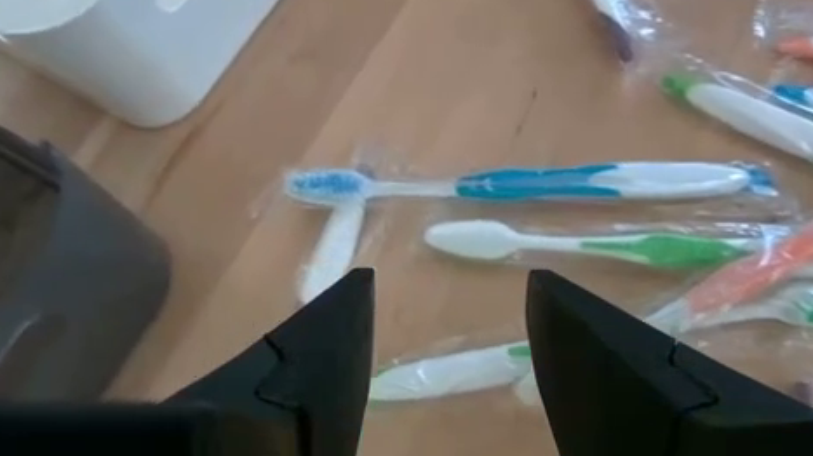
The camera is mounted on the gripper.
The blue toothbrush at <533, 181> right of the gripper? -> Yes.
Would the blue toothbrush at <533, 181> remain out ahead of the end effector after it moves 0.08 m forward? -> Yes.
